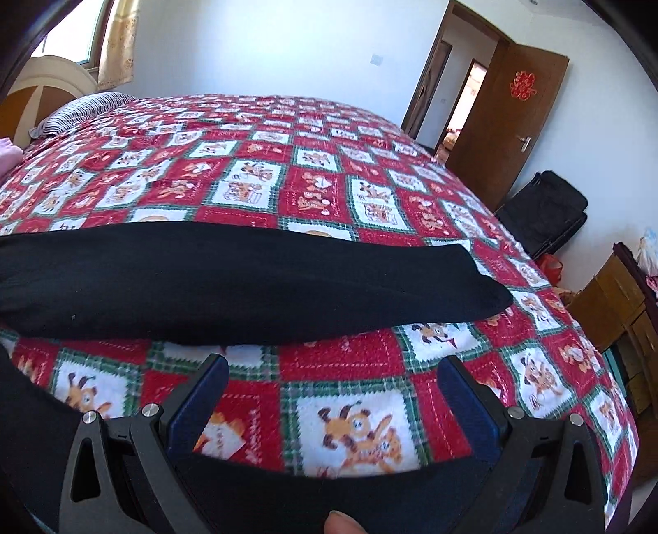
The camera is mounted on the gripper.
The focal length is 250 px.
Operator: Quick one: depth of the black suitcase at (543, 214) (centimetres)? Use a full sentence.
Robot: The camera's distance to the black suitcase at (543, 214) comes out to 133.9cm.
Operator: What's the camera depth reading for the pant leg at (247, 284) (centimetres)? Use a full sentence.
Robot: The distance between the lens and the pant leg at (247, 284) is 20.2cm.
Operator: Can you tell how far the open wooden door at (506, 119) is from the camera (centimetres)? Use a full sentence.
Robot: From the look of it, the open wooden door at (506, 119) is 155.9cm from the camera.
Operator: The bedspread at (329, 177) is how far from the camera (centimetres)? Use a full sentence.
Robot: The estimated depth of the bedspread at (329, 177) from the camera is 39.4cm.
